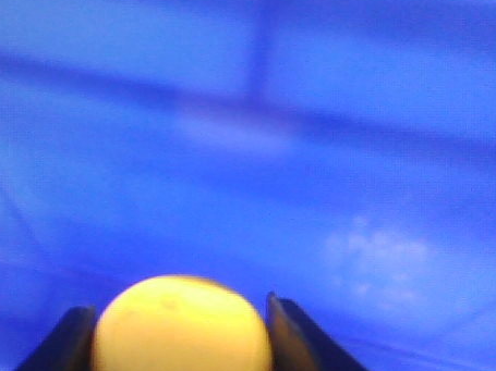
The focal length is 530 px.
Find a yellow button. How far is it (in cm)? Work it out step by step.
Location: (183, 358)
Opposite edges: (92, 361), (271, 361)
Size in the image = 271 - 92 = 179 px
Physical size ~ 3.1 cm
Distance = focal length * physical size / size in the image = 530 * 3.1 / 179 = 9.2 cm
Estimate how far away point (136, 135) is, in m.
0.112
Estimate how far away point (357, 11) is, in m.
0.072
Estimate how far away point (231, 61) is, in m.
0.085
